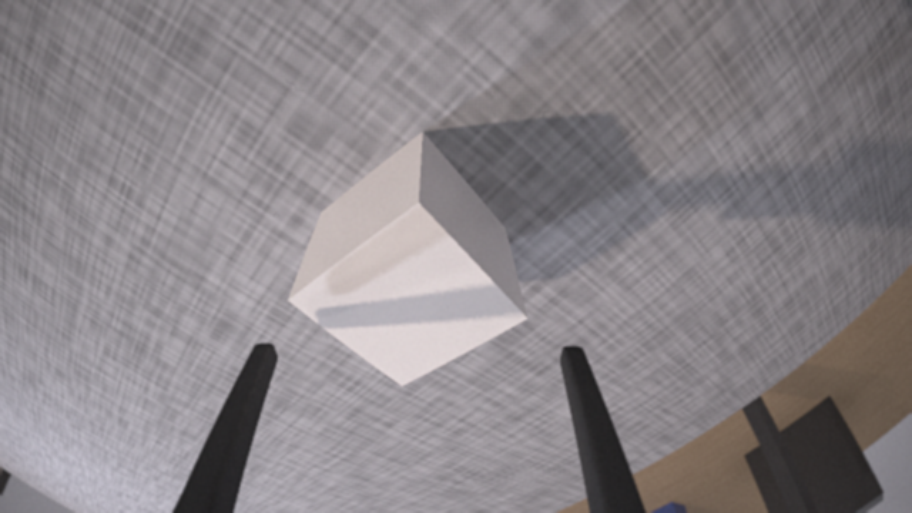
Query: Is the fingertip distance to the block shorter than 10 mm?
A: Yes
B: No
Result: B
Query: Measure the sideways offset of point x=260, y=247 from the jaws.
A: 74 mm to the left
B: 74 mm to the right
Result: A
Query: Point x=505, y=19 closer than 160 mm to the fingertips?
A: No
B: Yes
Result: B
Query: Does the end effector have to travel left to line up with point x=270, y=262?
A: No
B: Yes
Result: B
